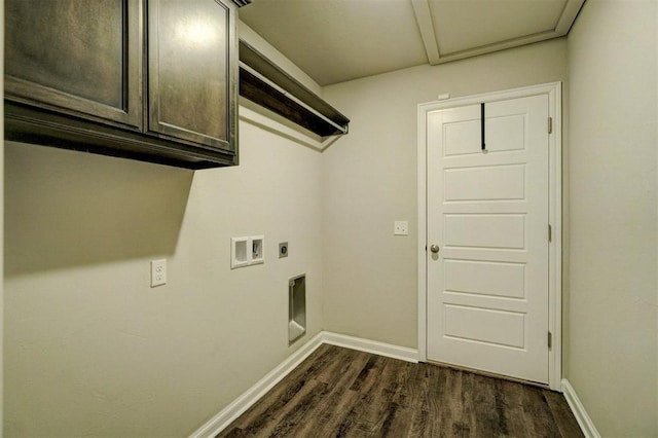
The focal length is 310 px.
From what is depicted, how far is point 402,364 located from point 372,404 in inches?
24.7

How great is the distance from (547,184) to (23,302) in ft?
9.60

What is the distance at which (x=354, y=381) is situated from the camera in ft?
7.59

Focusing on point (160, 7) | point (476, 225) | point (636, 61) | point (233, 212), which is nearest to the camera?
point (160, 7)

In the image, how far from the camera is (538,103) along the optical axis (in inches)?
88.7

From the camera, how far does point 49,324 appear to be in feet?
3.69

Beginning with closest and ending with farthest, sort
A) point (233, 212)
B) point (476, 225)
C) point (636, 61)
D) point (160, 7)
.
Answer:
point (160, 7) < point (636, 61) < point (233, 212) < point (476, 225)

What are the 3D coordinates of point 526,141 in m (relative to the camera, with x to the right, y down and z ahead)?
(1.47, -0.57, 2.28)

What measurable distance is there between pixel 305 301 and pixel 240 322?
84 centimetres

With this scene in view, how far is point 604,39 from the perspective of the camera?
158 cm

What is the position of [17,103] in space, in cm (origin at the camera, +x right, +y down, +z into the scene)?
(-78, -29, 77)

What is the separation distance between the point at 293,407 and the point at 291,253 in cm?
110

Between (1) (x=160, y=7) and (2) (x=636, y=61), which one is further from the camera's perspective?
(2) (x=636, y=61)

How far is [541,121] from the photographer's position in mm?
2240

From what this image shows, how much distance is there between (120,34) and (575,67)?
8.33 feet

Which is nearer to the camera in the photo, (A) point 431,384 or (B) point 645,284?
(B) point 645,284

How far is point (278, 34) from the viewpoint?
7.12 ft

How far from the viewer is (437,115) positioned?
2.55m

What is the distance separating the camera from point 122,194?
1.34m

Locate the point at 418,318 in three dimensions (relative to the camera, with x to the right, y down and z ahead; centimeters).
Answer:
(77, 85, 263)

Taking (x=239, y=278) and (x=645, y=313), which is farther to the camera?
(x=239, y=278)

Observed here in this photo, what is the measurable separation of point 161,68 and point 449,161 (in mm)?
2117

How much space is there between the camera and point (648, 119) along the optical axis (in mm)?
1214
